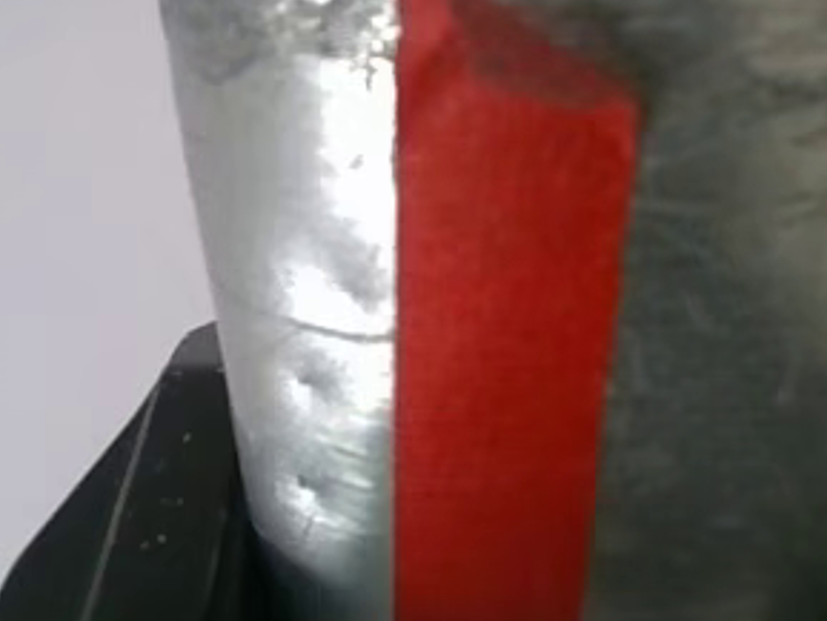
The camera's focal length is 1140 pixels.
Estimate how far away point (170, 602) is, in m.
0.06
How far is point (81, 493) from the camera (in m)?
0.07
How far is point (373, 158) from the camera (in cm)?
5.5
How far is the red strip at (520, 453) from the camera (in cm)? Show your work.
Actual span ≈ 1.0 cm
Endpoints: (395, 453), (595, 453)
Span in pixels = 595 - 395 = 200 px
Distance = focal length · actual span / span in pixels = 1140 · 1.0 / 200 = 5.7 cm
